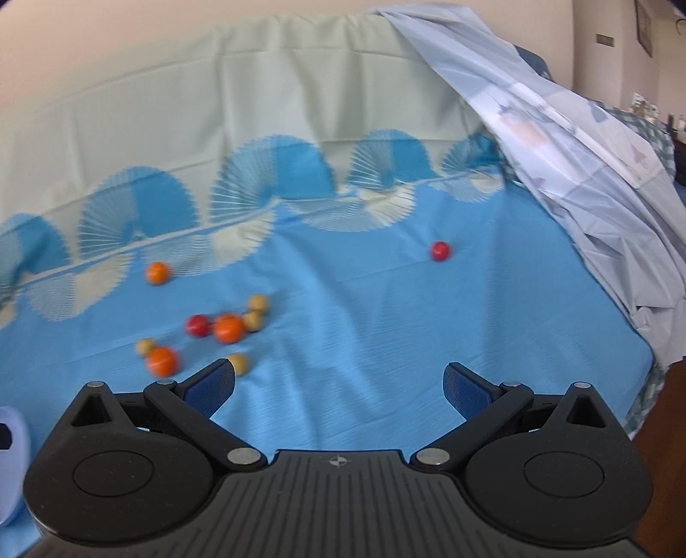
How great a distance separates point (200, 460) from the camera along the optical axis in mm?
53

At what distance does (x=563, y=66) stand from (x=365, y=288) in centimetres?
160.5

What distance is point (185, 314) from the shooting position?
412 millimetres

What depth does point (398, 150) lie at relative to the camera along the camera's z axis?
70.6 cm

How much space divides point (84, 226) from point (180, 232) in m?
0.215

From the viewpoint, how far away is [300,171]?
24.19 inches

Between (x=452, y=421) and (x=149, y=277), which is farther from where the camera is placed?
(x=149, y=277)

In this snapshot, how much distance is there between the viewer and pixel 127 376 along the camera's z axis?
1.076 ft

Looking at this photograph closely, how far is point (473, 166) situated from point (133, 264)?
86.7 cm

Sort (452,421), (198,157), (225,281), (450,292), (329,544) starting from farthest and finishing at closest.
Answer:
(198,157), (225,281), (450,292), (452,421), (329,544)

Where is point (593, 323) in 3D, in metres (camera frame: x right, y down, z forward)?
(0.357, 0.051, 0.347)

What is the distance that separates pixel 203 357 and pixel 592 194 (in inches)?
29.51

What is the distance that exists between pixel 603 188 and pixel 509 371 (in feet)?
1.594

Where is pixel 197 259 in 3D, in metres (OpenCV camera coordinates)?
(-0.244, -0.048, 0.510)

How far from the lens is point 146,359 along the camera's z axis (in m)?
0.350

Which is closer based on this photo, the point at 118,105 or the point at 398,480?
the point at 398,480

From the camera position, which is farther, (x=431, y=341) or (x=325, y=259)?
(x=325, y=259)

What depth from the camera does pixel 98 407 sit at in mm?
70

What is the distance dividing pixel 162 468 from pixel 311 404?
0.868 ft

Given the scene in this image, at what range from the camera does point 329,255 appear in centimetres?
49.9

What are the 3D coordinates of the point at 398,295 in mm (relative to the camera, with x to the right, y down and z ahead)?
(77, 11, 426)

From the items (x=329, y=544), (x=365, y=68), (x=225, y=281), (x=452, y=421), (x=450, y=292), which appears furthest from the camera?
(x=365, y=68)

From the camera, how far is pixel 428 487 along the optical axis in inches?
1.90
